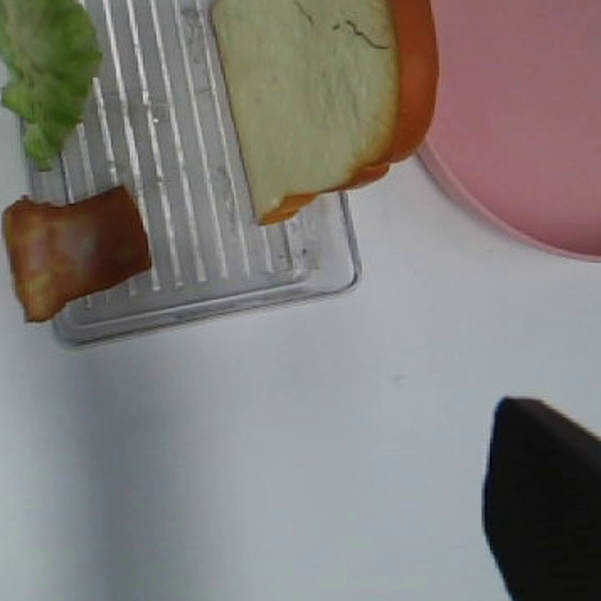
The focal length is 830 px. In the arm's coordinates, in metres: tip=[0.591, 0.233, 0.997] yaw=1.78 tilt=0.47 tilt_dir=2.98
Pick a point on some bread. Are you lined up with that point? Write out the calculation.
Bread: pixel (325, 39)
Going straight down, the gripper lands at: (90, 349)
Gap right in the picture ≈ 0.079 m
Gap up in the picture ≈ 0.122 m
Picture right, in the arm's axes = (cos(yaw), sin(yaw)) = (cos(1.78), sin(1.78)) = (-0.208, 0.978)
Picture up, in the arm's axes = (-sin(yaw), cos(yaw)) = (-0.978, -0.208)
Move = gap right × picture right + gap up × picture up = 0.079 × (-0.208, 0.978) + 0.122 × (-0.978, -0.208) = (-0.136, 0.052) m
Goal = tip + move = (0.591, 0.233) + (-0.136, 0.052) = (0.455, 0.285) m
Distance to move = √((-0.136)² + 0.052²) = 0.146 m
Lined up (within 0.02 m)? 0.146 ≥ 0.02, so no
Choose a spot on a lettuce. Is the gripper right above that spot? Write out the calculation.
Lettuce: pixel (41, 34)
Going straight down, the gripper lands at: (90, 349)
Gap right in the picture ≈ -0.026 m
Gap up in the picture ≈ 0.142 m
Picture right, in the arm's axes = (cos(yaw), sin(yaw)) = (cos(1.78), sin(1.78)) = (-0.208, 0.978)
Picture up, in the arm's axes = (-sin(yaw), cos(yaw)) = (-0.978, -0.208)
Move = gap right × picture right + gap up × picture up = -0.026 × (-0.208, 0.978) + 0.142 × (-0.978, -0.208) = (-0.133, -0.055) m
Goal = tip + move = (0.591, 0.233) + (-0.133, -0.055) = (0.458, 0.178) m
Distance to move = √((-0.133)² + (-0.055)²) = 0.144 m
Lined up (within 0.02 m)? 0.144 ≥ 0.02, so no
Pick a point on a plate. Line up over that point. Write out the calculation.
Plate: pixel (591, 132)
Going straight down, the gripper lands at: (90, 349)
Gap right in the picture ≈ 0.257 m
Gap up in the picture ≈ 0.115 m
Picture right, in the arm's axes = (cos(yaw), sin(yaw)) = (cos(1.78), sin(1.78)) = (-0.208, 0.978)
Picture up, in the arm's axes = (-sin(yaw), cos(yaw)) = (-0.978, -0.208)
Move = gap right × picture right + gap up × picture up = 0.257 × (-0.208, 0.978) + 0.115 × (-0.978, -0.208) = (-0.166, 0.227) m
Goal = tip + move = (0.591, 0.233) + (-0.166, 0.227) = (0.425, 0.460) m
Distance to move = √((-0.166)² + 0.227²) = 0.281 m
Lined up already (within 0.02 m)? 0.281 ≥ 0.02, so no
